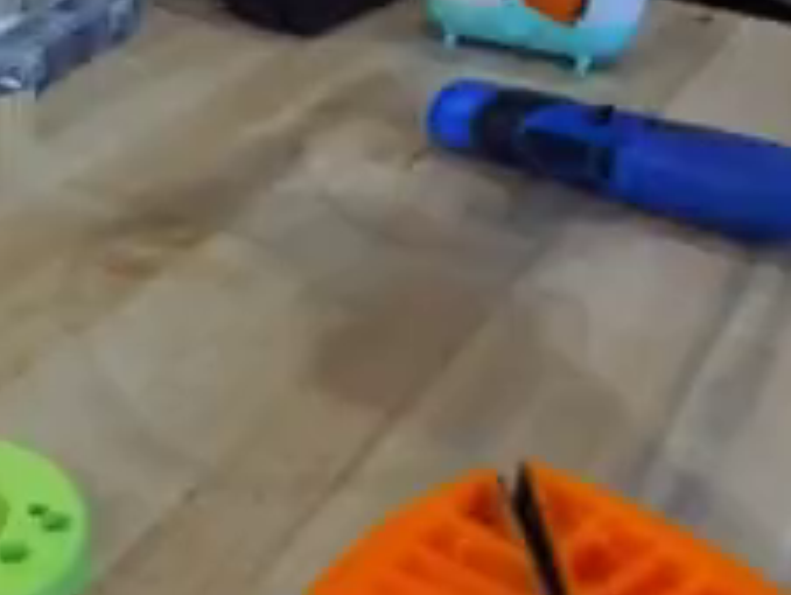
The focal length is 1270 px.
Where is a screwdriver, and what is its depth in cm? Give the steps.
Location: (701, 176)
Edge pixels: (641, 209), (663, 121)
Span in pixels = sqrt((663 - 641)^2 + (209 - 121)^2) = 91 px
Physical span: about 4.3 cm
Distance = focal length * physical span / span in pixels = 1270 * 4.3 / 91 = 60.0 cm
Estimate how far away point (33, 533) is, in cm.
40.2
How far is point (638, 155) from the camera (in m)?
0.615
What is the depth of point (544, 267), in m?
0.592
